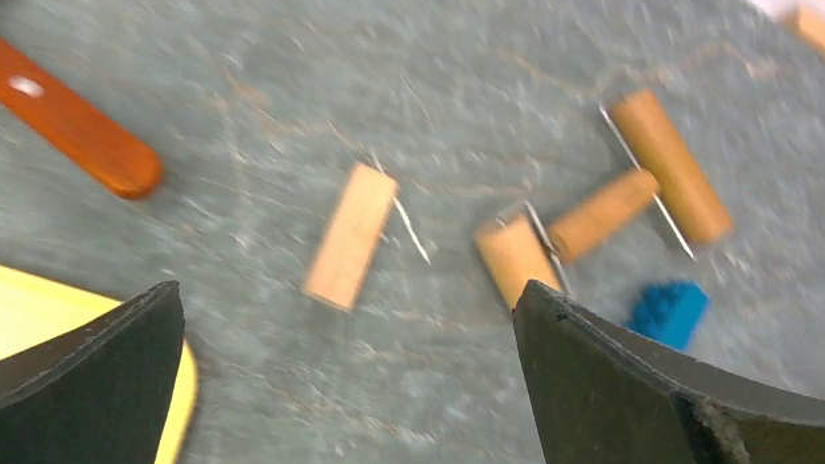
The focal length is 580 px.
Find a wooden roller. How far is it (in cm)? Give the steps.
Location: (704, 220)
Opposite edges: (626, 97), (716, 240)
Apparent size = √((716 − 626)² + (240 − 97)²) = 169 px
True size ≈ 10.9 cm
Depth = focal length × true size / apparent size = 580 × 10.9 / 169 = 37.4 cm
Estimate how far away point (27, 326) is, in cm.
25.1
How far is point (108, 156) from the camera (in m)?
0.251
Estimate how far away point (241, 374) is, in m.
0.278
